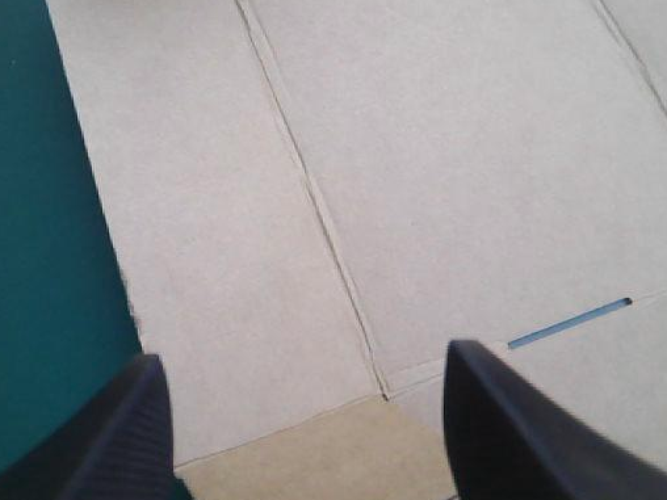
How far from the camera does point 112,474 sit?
0.290 feet

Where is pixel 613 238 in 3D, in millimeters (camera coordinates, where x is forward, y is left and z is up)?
(313, -130, 6)

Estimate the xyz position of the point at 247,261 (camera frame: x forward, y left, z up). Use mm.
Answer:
(319, 43, -6)

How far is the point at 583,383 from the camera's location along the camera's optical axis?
0.970 ft

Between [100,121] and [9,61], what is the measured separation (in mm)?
71

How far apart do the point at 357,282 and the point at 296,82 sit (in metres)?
0.115

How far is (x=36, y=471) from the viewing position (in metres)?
0.080

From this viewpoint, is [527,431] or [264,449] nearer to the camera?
[527,431]

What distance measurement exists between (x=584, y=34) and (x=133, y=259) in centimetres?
25.9

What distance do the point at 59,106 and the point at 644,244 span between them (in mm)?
306

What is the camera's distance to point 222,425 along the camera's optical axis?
297 millimetres

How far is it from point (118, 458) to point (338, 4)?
315 mm

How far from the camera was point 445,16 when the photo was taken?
0.351m

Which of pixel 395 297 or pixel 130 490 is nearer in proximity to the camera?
pixel 130 490

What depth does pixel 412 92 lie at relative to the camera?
1.115 ft

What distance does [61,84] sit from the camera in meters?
0.354

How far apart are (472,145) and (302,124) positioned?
0.286 feet

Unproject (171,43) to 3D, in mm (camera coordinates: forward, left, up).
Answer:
(357, 91, 116)

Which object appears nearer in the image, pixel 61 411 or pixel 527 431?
pixel 527 431

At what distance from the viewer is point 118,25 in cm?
36.2

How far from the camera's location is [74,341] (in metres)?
0.313
